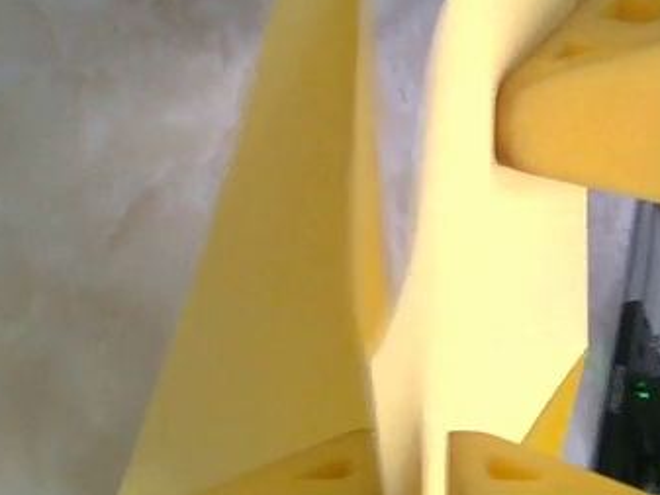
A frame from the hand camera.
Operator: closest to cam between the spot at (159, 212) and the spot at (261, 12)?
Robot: the spot at (159, 212)
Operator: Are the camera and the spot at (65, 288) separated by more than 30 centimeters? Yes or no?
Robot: no
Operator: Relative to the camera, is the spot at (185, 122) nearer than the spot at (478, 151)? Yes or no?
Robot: no
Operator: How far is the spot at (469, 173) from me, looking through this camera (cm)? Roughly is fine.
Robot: 11 centimeters
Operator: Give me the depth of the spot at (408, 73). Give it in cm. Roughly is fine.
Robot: 32 centimeters
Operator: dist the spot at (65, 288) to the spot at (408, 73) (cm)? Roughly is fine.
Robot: 19 centimeters
